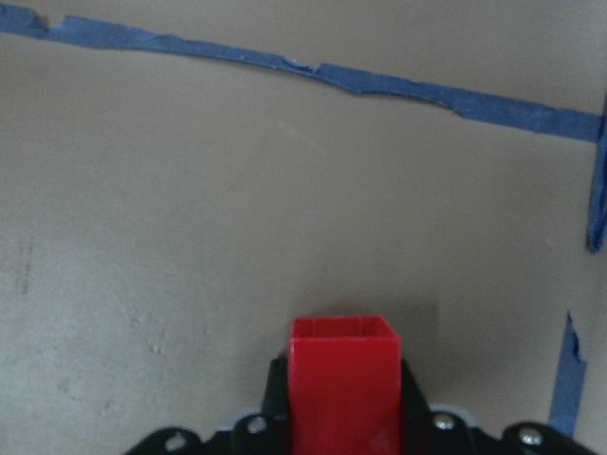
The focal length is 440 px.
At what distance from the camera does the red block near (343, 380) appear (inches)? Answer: It's about 5.0 inches away.
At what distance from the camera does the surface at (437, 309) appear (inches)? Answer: It's about 6.2 inches away.
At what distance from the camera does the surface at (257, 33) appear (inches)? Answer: It's about 6.1 inches away.
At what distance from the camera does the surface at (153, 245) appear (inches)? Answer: It's about 6.1 inches away.
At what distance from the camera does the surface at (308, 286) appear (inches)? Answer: It's about 6.1 inches away.
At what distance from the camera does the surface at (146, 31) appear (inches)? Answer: It's about 6.1 inches away.
